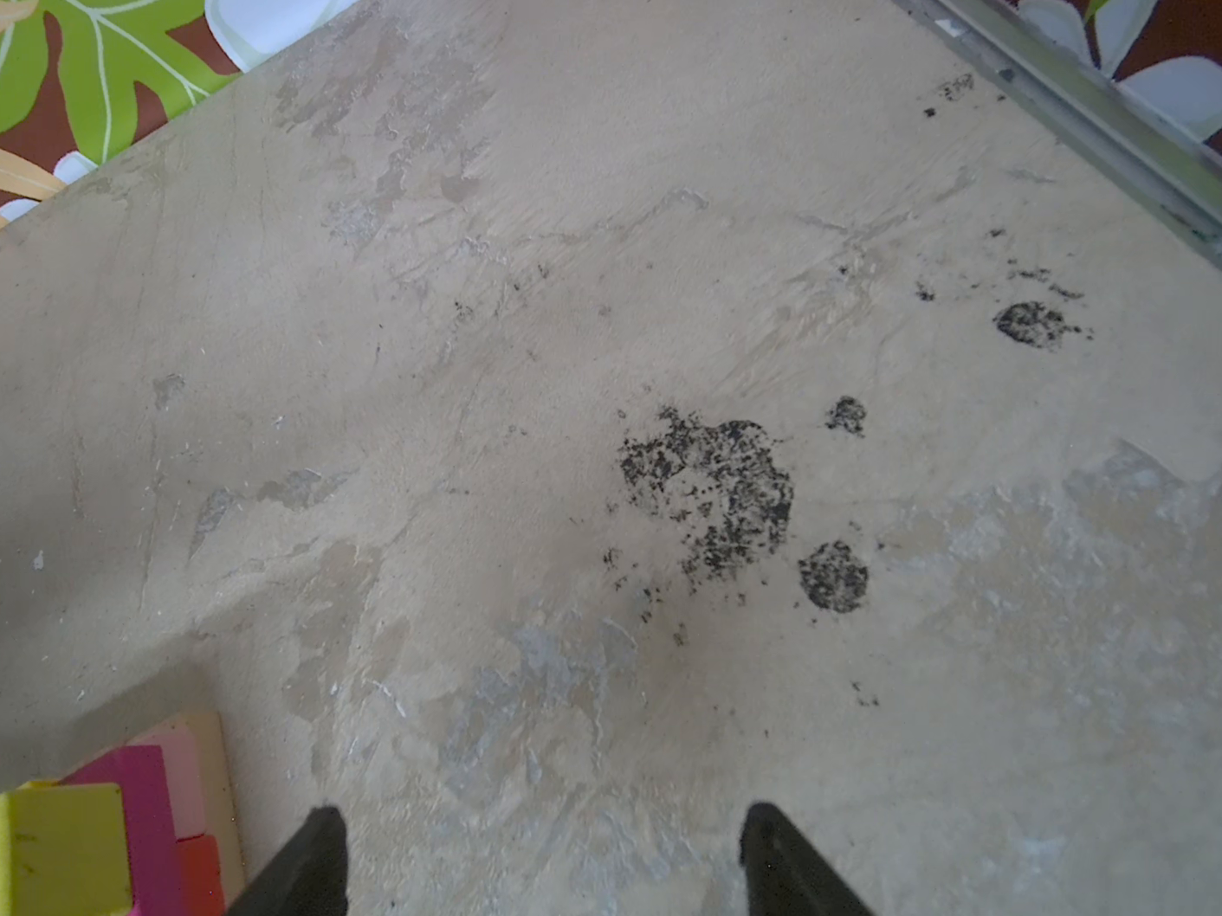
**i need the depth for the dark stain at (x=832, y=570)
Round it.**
17 centimeters

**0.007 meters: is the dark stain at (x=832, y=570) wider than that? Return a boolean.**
true

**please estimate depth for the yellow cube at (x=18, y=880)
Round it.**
12 centimeters

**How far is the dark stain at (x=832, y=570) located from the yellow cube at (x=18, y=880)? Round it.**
21 centimeters

